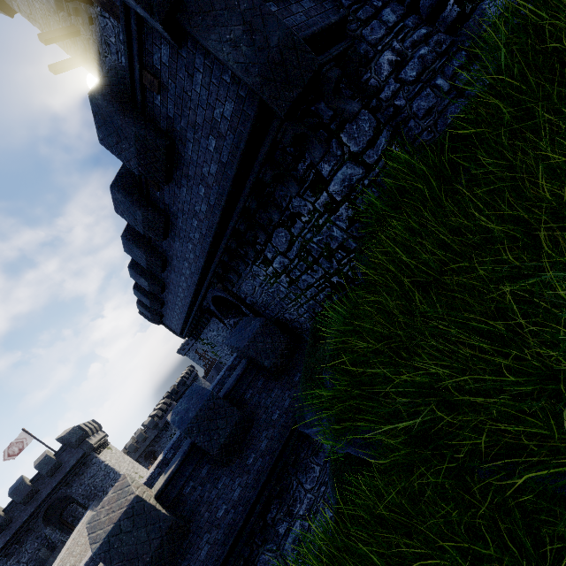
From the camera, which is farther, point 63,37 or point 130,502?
point 63,37

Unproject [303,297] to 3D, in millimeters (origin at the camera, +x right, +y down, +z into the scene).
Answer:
(660, 464, 8992)

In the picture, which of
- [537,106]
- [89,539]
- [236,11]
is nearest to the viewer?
[537,106]

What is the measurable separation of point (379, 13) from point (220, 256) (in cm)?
675

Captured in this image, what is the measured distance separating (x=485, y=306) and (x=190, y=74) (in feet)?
18.1

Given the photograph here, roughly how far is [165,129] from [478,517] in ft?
25.3

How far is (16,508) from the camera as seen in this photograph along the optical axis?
86.0 ft

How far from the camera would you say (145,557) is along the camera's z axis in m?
6.90

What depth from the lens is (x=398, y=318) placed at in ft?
10.3

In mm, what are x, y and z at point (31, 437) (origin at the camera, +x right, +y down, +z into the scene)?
(-26589, 16308, 29906)

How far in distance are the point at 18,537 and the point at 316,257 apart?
39.4m

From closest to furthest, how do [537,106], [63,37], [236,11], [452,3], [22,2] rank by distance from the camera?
[537,106] < [236,11] < [452,3] < [63,37] < [22,2]

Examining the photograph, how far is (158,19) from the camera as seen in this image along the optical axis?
3.91 metres

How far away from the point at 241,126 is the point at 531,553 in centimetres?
624

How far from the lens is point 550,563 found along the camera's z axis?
7.01 feet

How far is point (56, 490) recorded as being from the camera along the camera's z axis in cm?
2764

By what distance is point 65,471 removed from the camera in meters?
28.3

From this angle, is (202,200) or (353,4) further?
(202,200)

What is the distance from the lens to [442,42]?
16.9 ft

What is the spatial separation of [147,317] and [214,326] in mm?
7403

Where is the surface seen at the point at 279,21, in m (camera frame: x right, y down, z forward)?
(-0.06, -3.63, 3.93)

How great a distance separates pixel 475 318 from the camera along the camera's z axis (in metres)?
2.49

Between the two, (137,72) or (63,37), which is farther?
(63,37)
